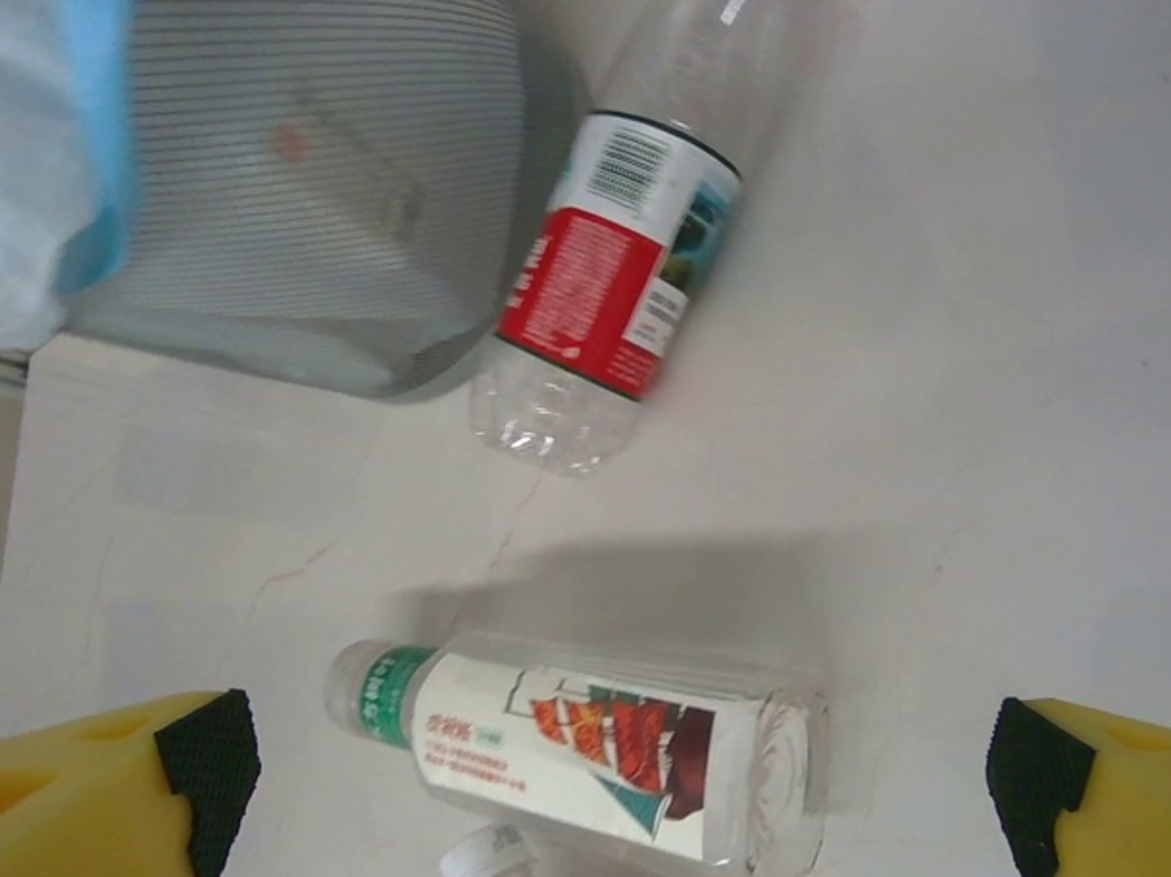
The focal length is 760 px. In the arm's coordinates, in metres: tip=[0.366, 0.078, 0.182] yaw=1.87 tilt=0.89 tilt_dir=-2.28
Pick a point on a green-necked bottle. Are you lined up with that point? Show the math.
Green-necked bottle: at (598, 739)
Spot straight below the gripper: (923, 688)
Error right in the image ≈ -0.074 m
Error up in the image ≈ -0.014 m
Image right, in the arm's axes = (cos(yaw), sin(yaw)) = (cos(1.87), sin(1.87)) = (-0.295, 0.956)
Image up, in the arm's axes = (-sin(yaw), cos(yaw)) = (-0.956, -0.295)
Move = error right * image right + error up * image up = -0.074 * (-0.295, 0.956) + (-0.014) * (-0.956, -0.295) = (0.035, -0.067) m
Target = tip + move = (0.366, 0.078) + (0.035, -0.067) = (0.401, 0.011) m
Distance to move = sqrt(0.035^2 + (-0.067)^2) = 0.076 m
Lined up (within 0.02 m)? 0.076 >= 0.02, so no
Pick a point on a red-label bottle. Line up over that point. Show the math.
Red-label bottle: at (625, 252)
Spot straight below the gripper: (923, 688)
Error right in the image ≈ -0.073 m
Error up in the image ≈ 0.145 m
Image right, in the arm's axes = (cos(yaw), sin(yaw)) = (cos(1.87), sin(1.87)) = (-0.295, 0.956)
Image up, in the arm's axes = (-sin(yaw), cos(yaw)) = (-0.956, -0.295)
Move = error right * image right + error up * image up = -0.073 * (-0.295, 0.956) + 0.145 * (-0.956, -0.295) = (-0.117, -0.113) m
Target = tip + move = (0.366, 0.078) + (-0.117, -0.113) = (0.249, -0.035) m
Distance to move = sqrt((-0.117)^2 + (-0.113)^2) = 0.163 m
Lined up before moving (within 0.02 m)? 0.163 >= 0.02, so no
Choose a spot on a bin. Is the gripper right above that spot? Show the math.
Bin: at (310, 214)
Spot straight below the gripper: (923, 688)
Error right in the image ≈ -0.157 m
Error up in the image ≈ 0.153 m
Image right, in the arm's axes = (cos(yaw), sin(yaw)) = (cos(1.87), sin(1.87)) = (-0.295, 0.956)
Image up, in the arm's axes = (-sin(yaw), cos(yaw)) = (-0.956, -0.295)
Move = error right * image right + error up * image up = -0.157 * (-0.295, 0.956) + 0.153 * (-0.956, -0.295) = (-0.100, -0.195) m
Target = tip + move = (0.366, 0.078) + (-0.100, -0.195) = (0.266, -0.117) m
Distance to move = sqrt((-0.100)^2 + (-0.195)^2) = 0.219 m
Lined up (within 0.02 m)? 0.219 >= 0.02, so no
